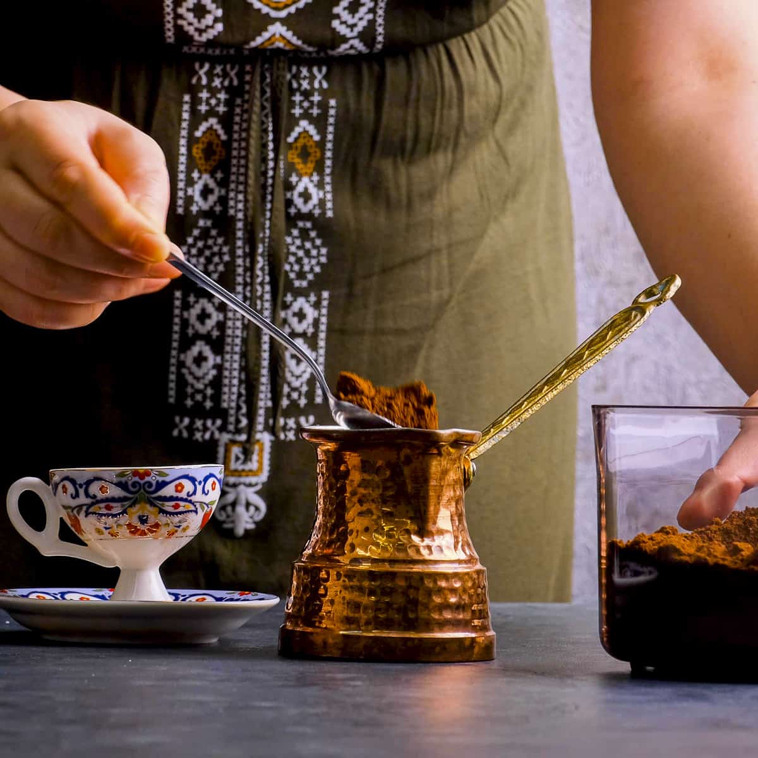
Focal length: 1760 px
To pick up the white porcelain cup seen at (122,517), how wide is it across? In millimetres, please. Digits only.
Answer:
52
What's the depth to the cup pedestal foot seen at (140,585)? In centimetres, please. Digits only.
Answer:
71.5
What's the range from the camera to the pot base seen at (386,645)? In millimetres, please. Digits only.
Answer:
620
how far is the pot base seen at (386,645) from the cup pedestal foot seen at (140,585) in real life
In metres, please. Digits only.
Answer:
0.138
